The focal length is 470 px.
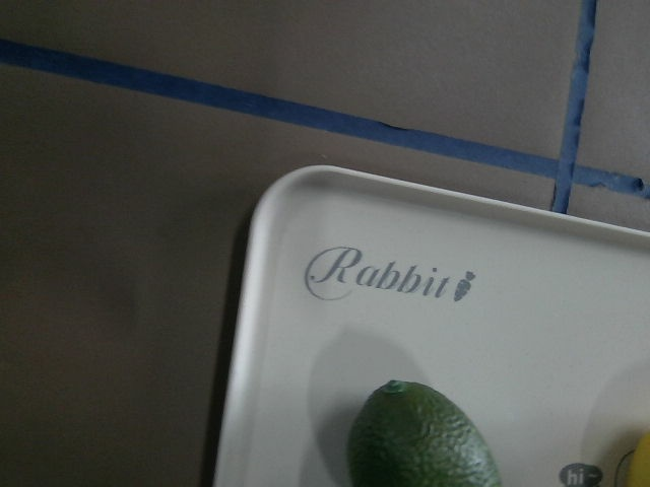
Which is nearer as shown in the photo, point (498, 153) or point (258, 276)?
point (258, 276)

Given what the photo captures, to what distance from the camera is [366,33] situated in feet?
0.756

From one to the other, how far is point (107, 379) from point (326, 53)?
185mm

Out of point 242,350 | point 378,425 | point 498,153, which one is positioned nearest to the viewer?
point 378,425

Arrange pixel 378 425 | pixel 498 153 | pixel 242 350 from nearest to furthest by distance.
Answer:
1. pixel 378 425
2. pixel 242 350
3. pixel 498 153

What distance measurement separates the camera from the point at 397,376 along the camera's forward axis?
24.1 cm

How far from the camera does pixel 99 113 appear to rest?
0.692ft

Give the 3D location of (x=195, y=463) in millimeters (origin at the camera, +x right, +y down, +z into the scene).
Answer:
(-62, 104, 225)

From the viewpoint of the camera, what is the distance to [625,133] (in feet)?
0.853

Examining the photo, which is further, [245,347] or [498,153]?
[498,153]

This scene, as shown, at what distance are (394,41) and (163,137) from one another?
12.1 cm

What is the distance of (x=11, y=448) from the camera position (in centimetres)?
21.1

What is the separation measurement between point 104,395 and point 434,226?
0.177 meters

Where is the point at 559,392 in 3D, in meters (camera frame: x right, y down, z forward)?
(0.128, 0.080, 0.259)

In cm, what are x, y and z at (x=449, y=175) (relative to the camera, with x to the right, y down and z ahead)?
(6.3, -3.7, 24.2)

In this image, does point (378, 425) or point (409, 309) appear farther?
point (409, 309)

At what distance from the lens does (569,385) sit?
260 millimetres

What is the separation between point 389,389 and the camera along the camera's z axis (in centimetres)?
20.9

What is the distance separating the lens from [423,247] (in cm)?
24.0

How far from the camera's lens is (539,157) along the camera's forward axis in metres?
0.251

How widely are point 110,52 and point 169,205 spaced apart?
0.072 meters

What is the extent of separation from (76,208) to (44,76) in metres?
0.059

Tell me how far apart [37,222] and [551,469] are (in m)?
0.291
